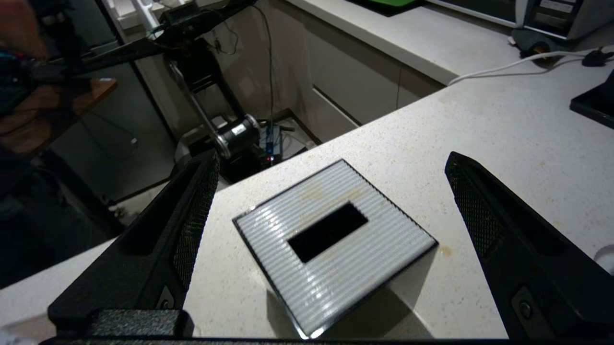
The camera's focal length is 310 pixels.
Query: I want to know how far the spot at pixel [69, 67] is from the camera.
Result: 39.4 inches.
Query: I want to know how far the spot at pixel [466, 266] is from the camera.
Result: 15.7 inches.
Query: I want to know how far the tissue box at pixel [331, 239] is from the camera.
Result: 10.7 inches.
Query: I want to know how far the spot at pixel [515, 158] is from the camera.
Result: 20.0 inches.
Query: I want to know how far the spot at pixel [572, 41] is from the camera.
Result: 27.3 inches.
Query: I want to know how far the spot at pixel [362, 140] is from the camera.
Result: 23.0 inches.
